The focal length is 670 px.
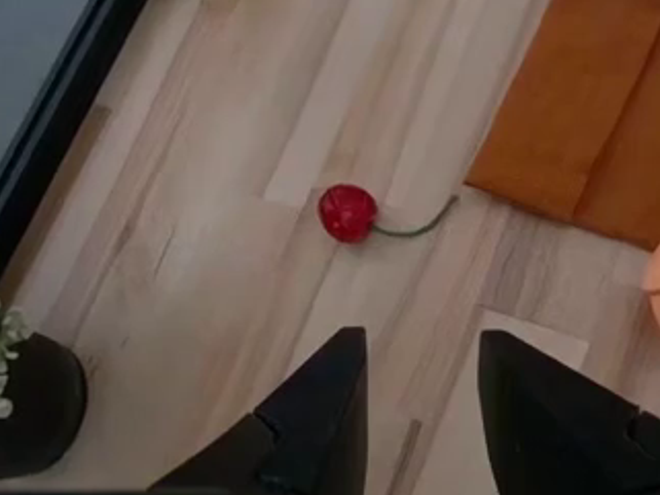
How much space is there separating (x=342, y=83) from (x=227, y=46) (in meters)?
0.079

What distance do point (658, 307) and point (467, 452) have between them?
3.55 inches

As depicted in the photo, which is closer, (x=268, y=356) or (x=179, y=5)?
(x=268, y=356)

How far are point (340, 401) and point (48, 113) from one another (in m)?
0.359

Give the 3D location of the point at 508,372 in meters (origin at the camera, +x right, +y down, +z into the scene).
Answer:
(0.024, 0.017, 0.087)

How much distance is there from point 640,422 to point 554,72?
0.240 m

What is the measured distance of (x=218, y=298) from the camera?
0.318m

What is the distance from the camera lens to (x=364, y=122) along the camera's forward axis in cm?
31.9

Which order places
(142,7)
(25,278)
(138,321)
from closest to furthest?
(138,321) → (25,278) → (142,7)

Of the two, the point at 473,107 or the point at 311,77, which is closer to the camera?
the point at 473,107

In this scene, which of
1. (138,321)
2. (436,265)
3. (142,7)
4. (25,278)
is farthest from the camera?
(142,7)

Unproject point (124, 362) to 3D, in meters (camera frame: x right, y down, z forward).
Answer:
(-0.099, 0.056, 0.328)

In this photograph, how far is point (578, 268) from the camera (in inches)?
10.15

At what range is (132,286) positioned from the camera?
0.341 m

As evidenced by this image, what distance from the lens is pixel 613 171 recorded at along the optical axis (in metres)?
0.260

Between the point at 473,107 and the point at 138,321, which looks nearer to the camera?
the point at 473,107

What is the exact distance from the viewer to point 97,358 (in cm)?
33.5

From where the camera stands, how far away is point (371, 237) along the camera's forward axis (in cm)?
29.8

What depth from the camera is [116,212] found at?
0.362 meters

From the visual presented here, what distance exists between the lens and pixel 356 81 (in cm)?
32.9

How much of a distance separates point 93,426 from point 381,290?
0.155m

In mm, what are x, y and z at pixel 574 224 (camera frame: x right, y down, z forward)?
(98, -9, 261)

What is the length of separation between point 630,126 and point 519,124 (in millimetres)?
45
